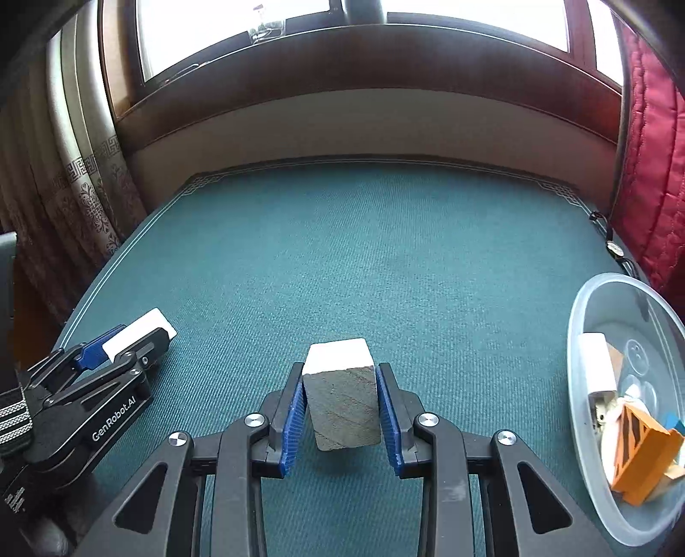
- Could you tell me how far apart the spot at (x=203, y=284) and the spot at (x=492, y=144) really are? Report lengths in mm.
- 461 mm
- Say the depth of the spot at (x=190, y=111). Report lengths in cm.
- 34.1 cm
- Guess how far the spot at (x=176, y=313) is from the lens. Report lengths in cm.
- 20.6 cm
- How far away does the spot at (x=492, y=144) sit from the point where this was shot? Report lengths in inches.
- 12.9 in
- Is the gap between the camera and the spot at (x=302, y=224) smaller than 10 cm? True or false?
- False
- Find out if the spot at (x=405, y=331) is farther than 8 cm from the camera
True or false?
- True
